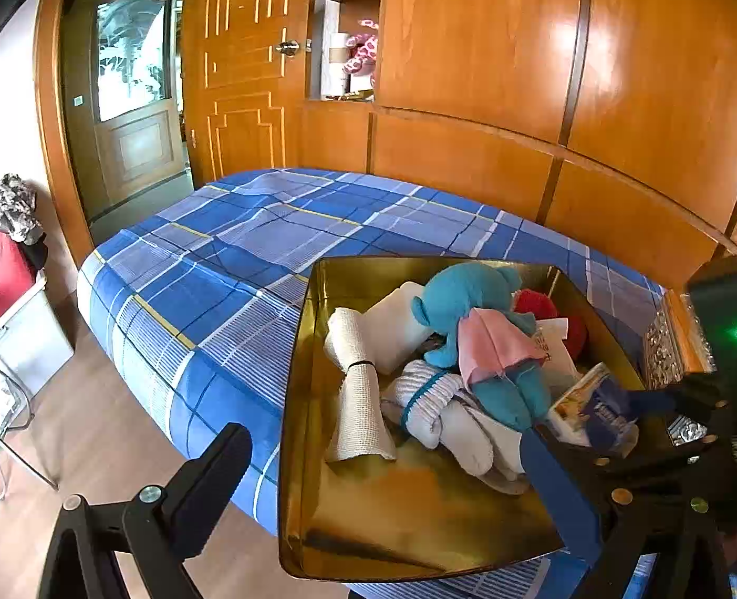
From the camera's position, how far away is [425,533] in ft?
0.536

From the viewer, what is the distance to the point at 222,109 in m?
1.270

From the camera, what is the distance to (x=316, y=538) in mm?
158

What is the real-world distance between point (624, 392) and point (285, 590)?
30.05 inches

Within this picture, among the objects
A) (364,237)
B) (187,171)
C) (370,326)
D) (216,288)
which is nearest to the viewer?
(370,326)

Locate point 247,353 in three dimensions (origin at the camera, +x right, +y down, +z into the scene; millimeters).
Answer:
(-111, 48, 278)

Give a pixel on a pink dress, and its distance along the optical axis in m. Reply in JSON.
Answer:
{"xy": [481, 341], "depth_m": 0.201}

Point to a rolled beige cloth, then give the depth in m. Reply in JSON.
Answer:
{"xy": [356, 384], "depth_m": 0.195}

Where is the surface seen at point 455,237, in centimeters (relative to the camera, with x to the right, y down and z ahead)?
(12.7, -9.3, 46.0)

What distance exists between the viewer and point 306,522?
0.165 m

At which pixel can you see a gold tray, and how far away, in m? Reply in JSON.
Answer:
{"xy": [293, 384], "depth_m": 0.204}

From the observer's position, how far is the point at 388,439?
0.616ft

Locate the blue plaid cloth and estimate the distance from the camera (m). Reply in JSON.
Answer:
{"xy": [219, 279], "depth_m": 0.368}

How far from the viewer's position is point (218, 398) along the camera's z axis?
9.74 inches

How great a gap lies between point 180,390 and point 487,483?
0.272 m

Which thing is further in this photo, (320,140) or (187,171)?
(187,171)

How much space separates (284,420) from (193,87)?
1.877 m

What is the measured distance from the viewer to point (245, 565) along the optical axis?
0.518m

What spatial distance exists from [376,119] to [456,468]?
2.185ft

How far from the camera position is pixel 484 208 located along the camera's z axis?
560 millimetres

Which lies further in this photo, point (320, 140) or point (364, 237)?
point (320, 140)
